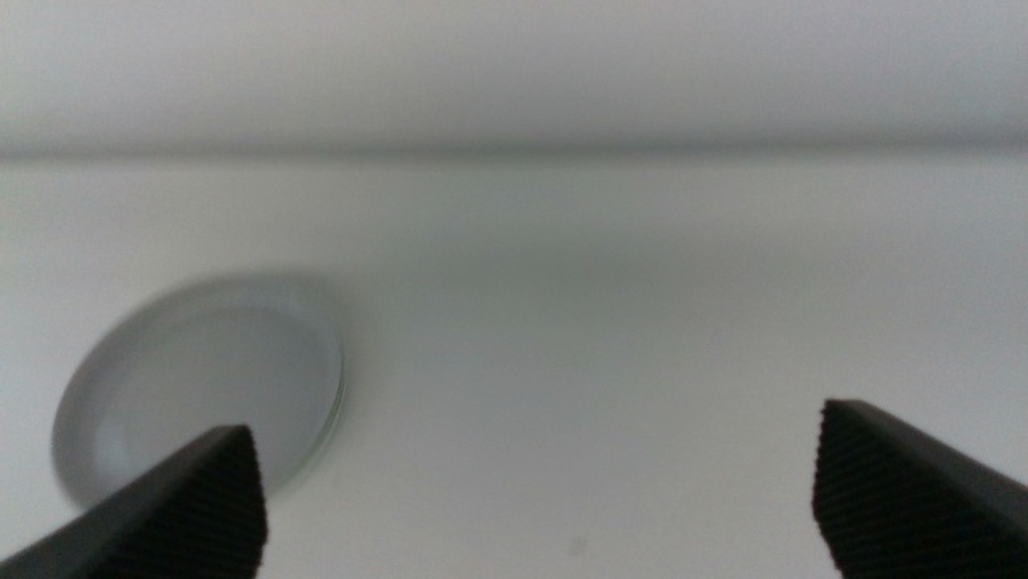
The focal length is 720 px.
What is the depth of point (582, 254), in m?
0.562
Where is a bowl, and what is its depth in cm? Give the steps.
Pixel: (191, 394)
Opposite edges: (62, 399), (342, 377)
Size in pixels = √((342 - 62)² + (399 - 377)²) = 281 px
True size ≈ 19.4 cm
Depth = focal length · true size / size in pixels = 720 · 19.4 / 281 = 49.7 cm
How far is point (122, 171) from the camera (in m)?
0.671
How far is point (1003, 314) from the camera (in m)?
0.487
